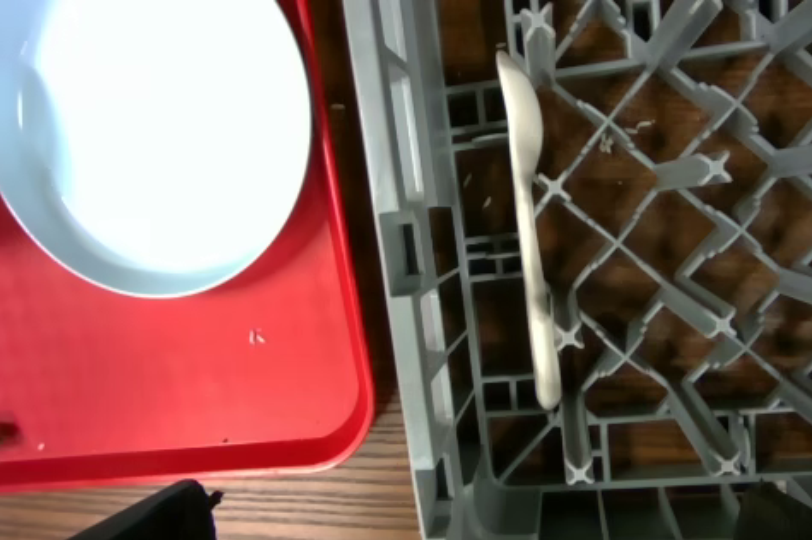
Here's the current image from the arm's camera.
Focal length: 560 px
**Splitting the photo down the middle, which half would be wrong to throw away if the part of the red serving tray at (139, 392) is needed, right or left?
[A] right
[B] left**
B

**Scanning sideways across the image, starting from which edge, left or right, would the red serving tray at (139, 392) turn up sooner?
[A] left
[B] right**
A

